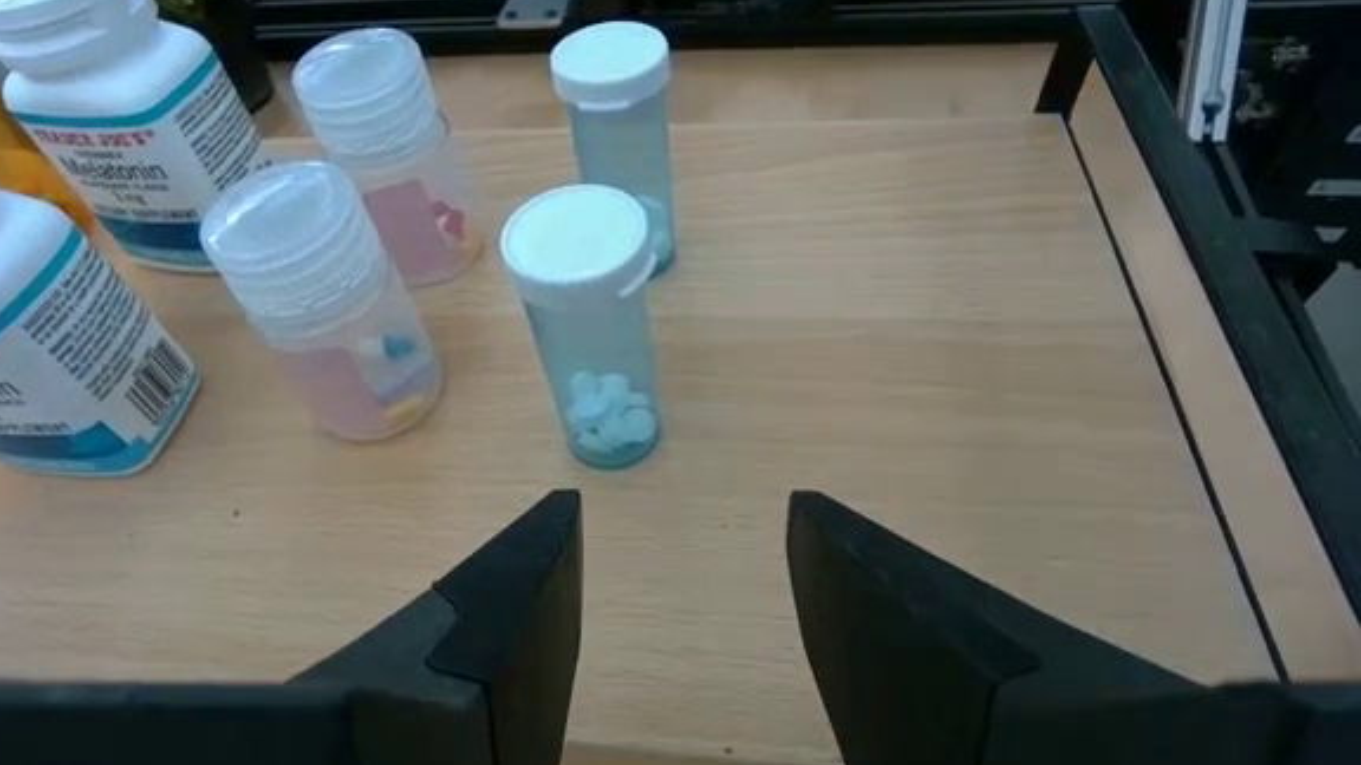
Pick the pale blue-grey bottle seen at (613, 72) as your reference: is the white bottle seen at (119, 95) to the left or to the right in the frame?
Left
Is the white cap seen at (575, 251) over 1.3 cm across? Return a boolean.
True
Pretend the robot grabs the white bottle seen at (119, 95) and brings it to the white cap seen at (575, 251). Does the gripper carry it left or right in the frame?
Right
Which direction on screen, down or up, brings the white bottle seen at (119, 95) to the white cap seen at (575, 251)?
Down
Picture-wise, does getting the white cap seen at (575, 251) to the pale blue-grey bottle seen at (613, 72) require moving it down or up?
Up
